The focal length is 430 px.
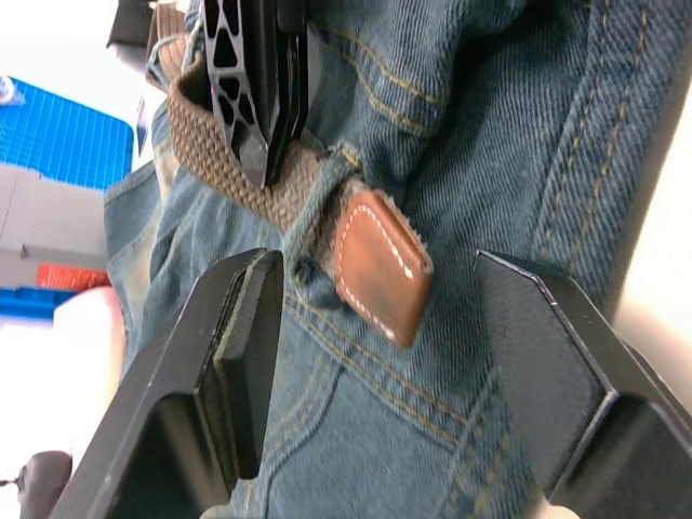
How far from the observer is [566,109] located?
0.293 feet

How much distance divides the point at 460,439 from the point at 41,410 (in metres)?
0.545

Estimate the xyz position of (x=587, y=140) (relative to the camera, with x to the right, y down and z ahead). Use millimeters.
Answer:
(50, -24, 85)

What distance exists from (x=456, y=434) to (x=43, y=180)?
1.721ft

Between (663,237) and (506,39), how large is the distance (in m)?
0.056

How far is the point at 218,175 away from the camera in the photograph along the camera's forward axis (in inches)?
6.66

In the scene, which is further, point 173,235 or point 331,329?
point 173,235

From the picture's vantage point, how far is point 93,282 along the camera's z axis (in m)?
0.461

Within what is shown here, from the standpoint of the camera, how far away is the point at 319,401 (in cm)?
14.8

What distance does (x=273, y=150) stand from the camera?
141mm

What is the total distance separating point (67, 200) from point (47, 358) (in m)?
0.194

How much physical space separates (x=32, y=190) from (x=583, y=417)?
21.21 inches

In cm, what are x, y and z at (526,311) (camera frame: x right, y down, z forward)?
(4.0, 1.2, 9.2)

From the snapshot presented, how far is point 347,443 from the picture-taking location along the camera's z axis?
13.2cm

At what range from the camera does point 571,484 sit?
0.074 meters

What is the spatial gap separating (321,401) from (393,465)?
0.040 m

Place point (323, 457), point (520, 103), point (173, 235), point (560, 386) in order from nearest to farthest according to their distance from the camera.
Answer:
point (560, 386), point (520, 103), point (323, 457), point (173, 235)

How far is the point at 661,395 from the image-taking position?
0.204 feet

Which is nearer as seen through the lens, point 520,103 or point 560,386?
point 560,386

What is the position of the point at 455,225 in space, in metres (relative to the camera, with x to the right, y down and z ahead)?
(0.028, -0.008, 0.106)

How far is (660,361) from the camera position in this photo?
2.54 inches

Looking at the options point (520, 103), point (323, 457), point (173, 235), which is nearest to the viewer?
point (520, 103)
